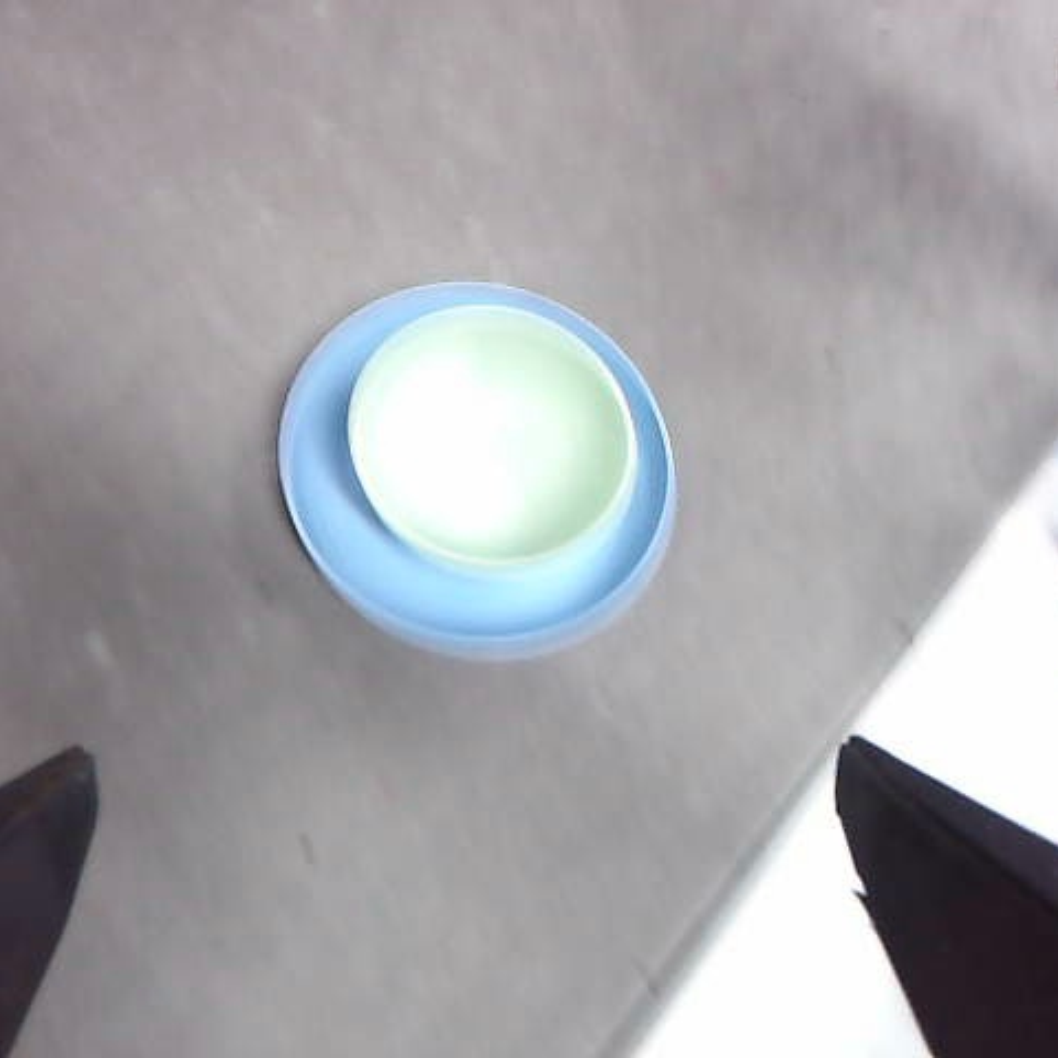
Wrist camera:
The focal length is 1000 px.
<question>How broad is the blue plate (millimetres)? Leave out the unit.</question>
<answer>201</answer>
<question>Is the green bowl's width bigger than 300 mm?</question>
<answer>No</answer>
